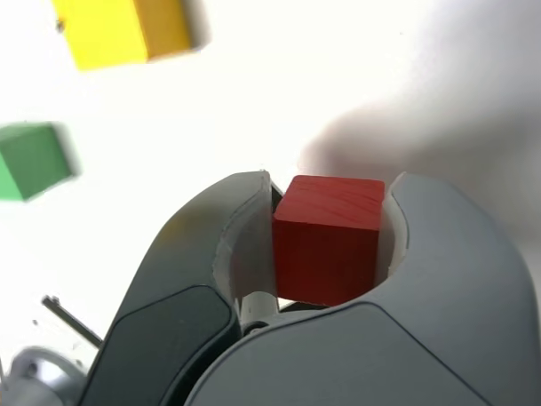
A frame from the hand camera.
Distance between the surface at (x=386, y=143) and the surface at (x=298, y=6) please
7.8 centimetres
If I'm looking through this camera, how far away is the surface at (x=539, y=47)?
14.3 centimetres
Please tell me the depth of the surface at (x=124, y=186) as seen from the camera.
24.1 centimetres
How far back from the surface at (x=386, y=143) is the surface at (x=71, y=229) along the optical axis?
9.9 centimetres
